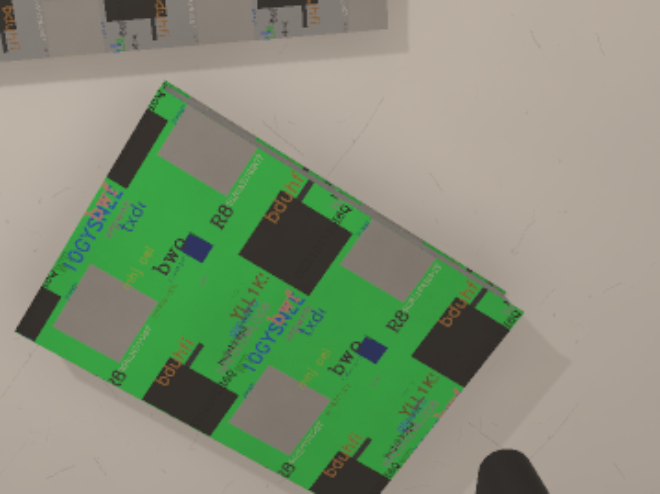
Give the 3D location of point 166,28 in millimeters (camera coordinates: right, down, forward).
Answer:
(-74, -99, 334)

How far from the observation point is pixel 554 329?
0.419m

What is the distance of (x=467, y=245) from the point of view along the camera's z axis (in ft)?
1.303

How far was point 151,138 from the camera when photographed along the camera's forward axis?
13.12 inches

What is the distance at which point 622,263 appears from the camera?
1.347 feet

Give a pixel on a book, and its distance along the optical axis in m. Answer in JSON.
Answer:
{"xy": [265, 305], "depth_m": 0.366}

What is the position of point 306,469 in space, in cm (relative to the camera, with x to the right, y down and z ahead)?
(-1.3, 11.4, 39.9)

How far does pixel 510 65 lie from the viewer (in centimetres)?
36.9

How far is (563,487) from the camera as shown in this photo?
45.2cm

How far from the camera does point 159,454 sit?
0.417 m

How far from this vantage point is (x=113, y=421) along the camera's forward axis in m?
0.407
